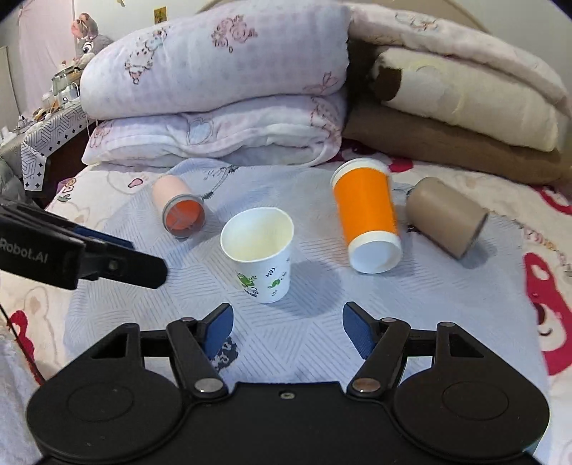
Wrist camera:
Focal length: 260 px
Q: Estimate the camera's range to the spot at (125, 103). Tell me briefly.
A: Close to 43.5 cm.
Q: Depth reading at the spot at (432, 326)? Tell me briefly.
A: Somewhere near 24.7 cm.
Q: Depth reading at the spot at (331, 173)? Answer in a sentence.
A: It's 44.8 cm away.
Q: Distance of the spot at (353, 165) from the lens? Tell me briefly.
A: Estimated at 33.3 cm.
Q: From where this photo was taken, how far away is the spot at (135, 95)? Answer in a sentence.
A: That's 41.9 cm.
